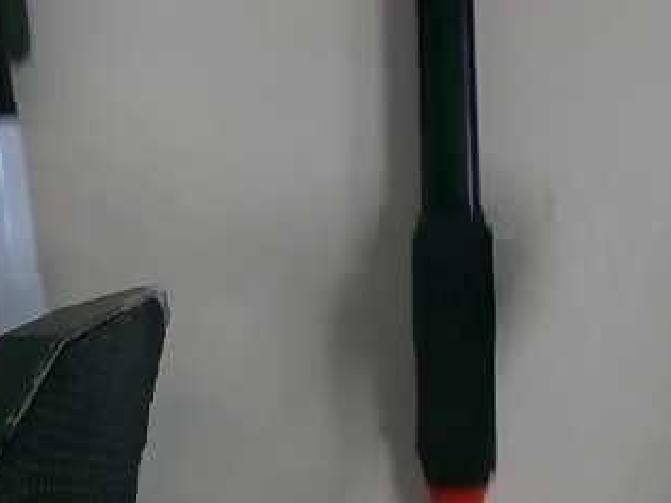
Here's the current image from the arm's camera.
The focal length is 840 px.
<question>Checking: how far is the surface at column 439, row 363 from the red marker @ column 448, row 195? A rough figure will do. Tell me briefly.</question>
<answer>Close to 26 mm.</answer>
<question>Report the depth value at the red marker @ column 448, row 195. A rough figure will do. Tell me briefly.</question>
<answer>Estimated at 130 mm.</answer>
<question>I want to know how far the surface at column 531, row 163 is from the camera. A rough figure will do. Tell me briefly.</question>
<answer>133 mm, roughly.</answer>
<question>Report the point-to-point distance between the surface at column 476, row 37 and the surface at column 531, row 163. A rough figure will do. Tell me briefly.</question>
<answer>Straight line: 22 mm.</answer>
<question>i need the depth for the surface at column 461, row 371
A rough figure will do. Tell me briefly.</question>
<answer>The surface at column 461, row 371 sits about 130 mm away.</answer>
